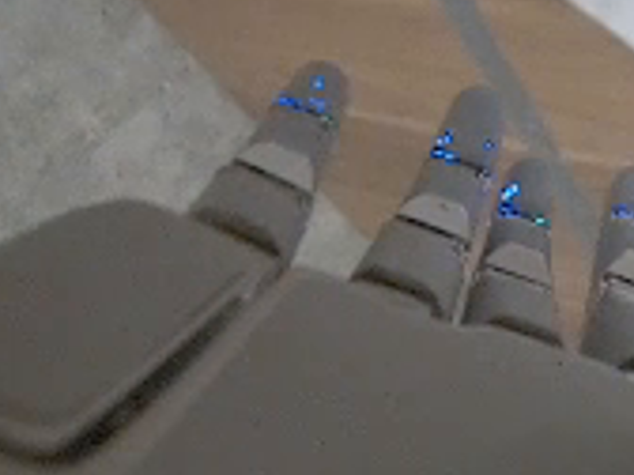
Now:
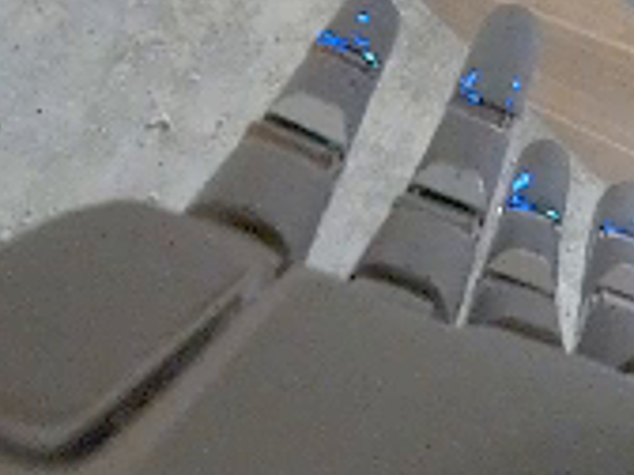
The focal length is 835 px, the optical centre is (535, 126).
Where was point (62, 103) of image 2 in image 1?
out of view
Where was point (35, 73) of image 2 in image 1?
out of view
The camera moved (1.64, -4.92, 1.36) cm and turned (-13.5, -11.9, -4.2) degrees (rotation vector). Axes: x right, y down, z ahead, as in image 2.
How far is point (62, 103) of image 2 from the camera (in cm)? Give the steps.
Match in image 1: out of view, so can't triangulate
Estimated depth ≈ 35.7 cm
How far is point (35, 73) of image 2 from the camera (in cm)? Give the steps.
Match in image 1: out of view, so can't triangulate
Estimated depth ≈ 34.3 cm
